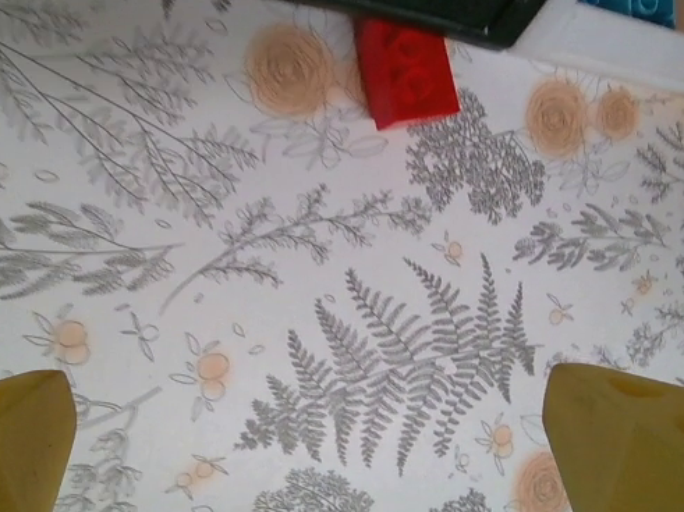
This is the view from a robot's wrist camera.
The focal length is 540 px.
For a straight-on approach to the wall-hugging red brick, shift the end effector 1.7 in to the right and 0.7 in up.
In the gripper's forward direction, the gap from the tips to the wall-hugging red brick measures 6.3 in.
